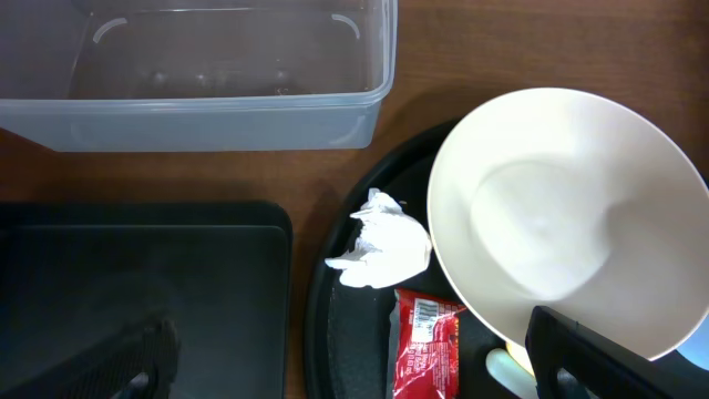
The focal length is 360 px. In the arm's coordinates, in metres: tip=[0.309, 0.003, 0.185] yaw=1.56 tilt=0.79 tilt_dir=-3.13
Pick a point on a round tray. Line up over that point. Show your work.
Round tray: pixel (348, 310)
Spot straight below the gripper: (359, 327)
Offset right in the image ≈ -0.008 m
Offset up in the image ≈ 0.013 m
Image right, in the arm's axes = (cos(yaw), sin(yaw)) = (cos(1.56), sin(1.56)) = (0.011, 1.000)
Image up, in the arm's axes = (-sin(yaw), cos(yaw)) = (-1.000, 0.011)
Move = offset right × image right + offset up × image up = -0.008 × (0.011, 1.000) + 0.013 × (-1.000, 0.011) = (-0.013, -0.008) m
Target = tip + move = (0.309, 0.003) + (-0.013, -0.008) = (0.296, -0.005) m
Length of the move = √((-0.013)² + (-0.008)²) = 0.015 m
Lined up before moving (within 0.02 m)? 0.015 < 0.02, so yes
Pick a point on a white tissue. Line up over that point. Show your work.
White tissue: pixel (390, 256)
Spot straight below the gripper: (359, 327)
Offset right in the image ≈ 0.022 m
Offset up in the image ≈ 0.049 m
Image right, in the arm's axes = (cos(yaw), sin(yaw)) = (cos(1.56), sin(1.56)) = (0.011, 1.000)
Image up, in the arm's axes = (-sin(yaw), cos(yaw)) = (-1.000, 0.011)
Move = offset right × image right + offset up × image up = 0.022 × (0.011, 1.000) + 0.049 × (-1.000, 0.011) = (-0.049, 0.023) m
Target = tip + move = (0.309, 0.003) + (-0.049, 0.023) = (0.260, 0.026) m
Length of the move = √((-0.049)² + 0.023²) = 0.054 m
Lined up before moving (within 0.02 m)? 0.054 ≥ 0.02, so no
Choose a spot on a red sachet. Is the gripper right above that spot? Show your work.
Red sachet: pixel (424, 316)
Spot straight below the gripper: (359, 327)
Offset right in the image ≈ 0.049 m
Offset up in the image ≈ 0.009 m
Image right, in the arm's axes = (cos(yaw), sin(yaw)) = (cos(1.56), sin(1.56)) = (0.011, 1.000)
Image up, in the arm's axes = (-sin(yaw), cos(yaw)) = (-1.000, 0.011)
Move = offset right × image right + offset up × image up = 0.049 × (0.011, 1.000) + 0.009 × (-1.000, 0.011) = (-0.008, 0.049) m
Target = tip + move = (0.309, 0.003) + (-0.008, 0.049) = (0.301, 0.052) m
Length of the move = √((-0.008)² + 0.049²) = 0.050 m
Lined up (within 0.02 m)? 0.050 ≥ 0.02, so no
